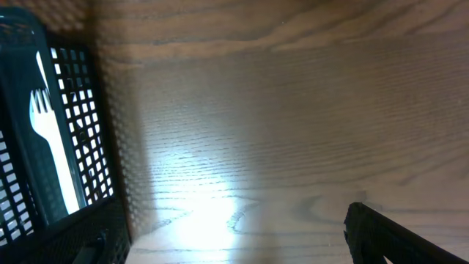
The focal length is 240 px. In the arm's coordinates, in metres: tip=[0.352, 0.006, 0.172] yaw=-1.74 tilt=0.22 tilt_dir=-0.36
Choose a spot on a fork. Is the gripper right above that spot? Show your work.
Fork: at (42, 119)
Spot straight below the gripper: (226, 127)
Offset right in the picture ~ -0.201 m
Offset up in the picture ~ 0.010 m
Picture right, in the arm's axes = (cos(yaw), sin(yaw)) = (cos(-1.74), sin(-1.74)) = (-0.168, -0.986)
Picture up, in the arm's axes = (-sin(yaw), cos(yaw)) = (0.986, -0.168)
Move = offset right * picture right + offset up * picture up = -0.201 * (-0.168, -0.986) + 0.010 * (0.986, -0.168) = (0.044, 0.197) m
Target = tip + move = (0.352, 0.006) + (0.044, 0.197) = (0.396, 0.203) m
Distance to move = sqrt(0.044**2 + 0.197**2) = 0.202 m
Lined up (within 0.02 m)? 0.202 >= 0.02, so no
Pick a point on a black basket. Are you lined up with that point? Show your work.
Black basket: at (33, 208)
Spot straight below the gripper: (226, 127)
Offset right in the picture ~ -0.231 m
Offset up in the picture ~ -0.096 m
Picture right, in the arm's axes = (cos(yaw), sin(yaw)) = (cos(-1.74), sin(-1.74)) = (-0.168, -0.986)
Picture up, in the arm's axes = (-sin(yaw), cos(yaw)) = (0.986, -0.168)
Move = offset right * picture right + offset up * picture up = -0.231 * (-0.168, -0.986) + (-0.096) * (0.986, -0.168) = (-0.056, 0.244) m
Target = tip + move = (0.352, 0.006) + (-0.056, 0.244) = (0.296, 0.250) m
Distance to move = sqrt((-0.056)**2 + 0.244**2) = 0.250 m
Lined up (within 0.02 m)? 0.250 >= 0.02, so no
